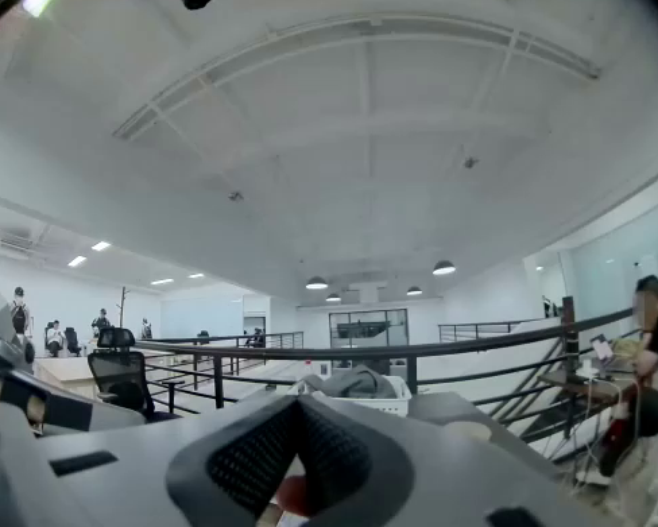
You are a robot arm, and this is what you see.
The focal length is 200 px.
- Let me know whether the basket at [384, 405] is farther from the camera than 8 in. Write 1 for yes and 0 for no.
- 1
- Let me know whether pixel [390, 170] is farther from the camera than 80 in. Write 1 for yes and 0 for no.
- 1
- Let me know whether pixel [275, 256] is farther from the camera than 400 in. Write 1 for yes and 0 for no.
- 0
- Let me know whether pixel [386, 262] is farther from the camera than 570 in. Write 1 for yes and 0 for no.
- 0
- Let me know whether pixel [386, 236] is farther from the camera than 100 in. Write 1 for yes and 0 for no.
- 1
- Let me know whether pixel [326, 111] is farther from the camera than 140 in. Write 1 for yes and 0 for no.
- 0
